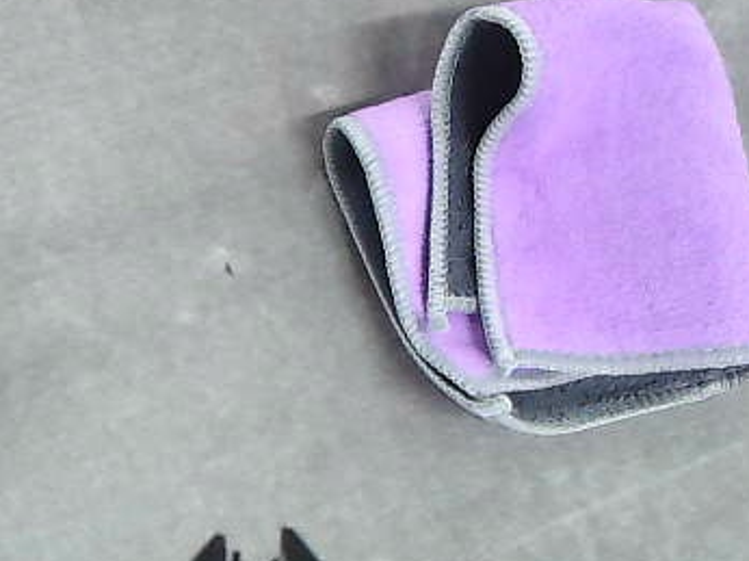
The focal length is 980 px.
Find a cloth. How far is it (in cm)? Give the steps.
Pixel: (553, 213)
Edge pixels: (496, 5), (602, 420)
Size in pixels = √((602 - 496)² + (420 - 5)²) = 428 px
Actual size ≈ 13.3 cm
Distance from the camera = focal length × actual size / size in pixels = 980 × 13.3 / 428 = 30.5 cm
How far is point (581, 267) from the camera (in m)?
0.325
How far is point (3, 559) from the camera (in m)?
0.276
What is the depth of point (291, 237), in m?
0.316
